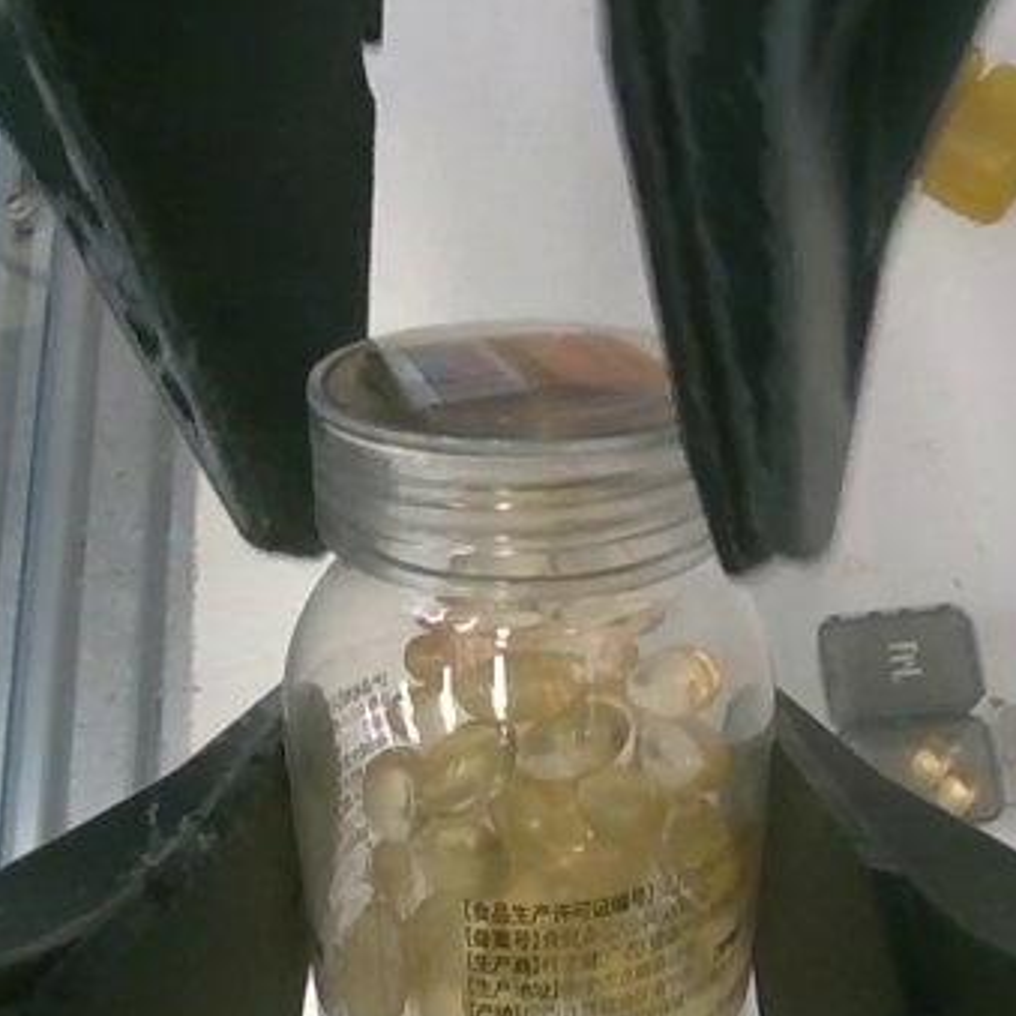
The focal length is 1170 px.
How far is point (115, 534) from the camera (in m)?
0.385
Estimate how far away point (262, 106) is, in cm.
10.9
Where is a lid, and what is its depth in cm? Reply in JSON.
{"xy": [499, 415], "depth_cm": 10.0}
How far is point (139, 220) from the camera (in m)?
0.096
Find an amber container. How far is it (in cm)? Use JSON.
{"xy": [993, 139], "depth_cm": 35.3}
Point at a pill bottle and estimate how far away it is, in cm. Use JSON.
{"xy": [525, 981], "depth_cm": 10.8}
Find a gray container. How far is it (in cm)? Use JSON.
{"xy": [993, 726], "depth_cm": 31.0}
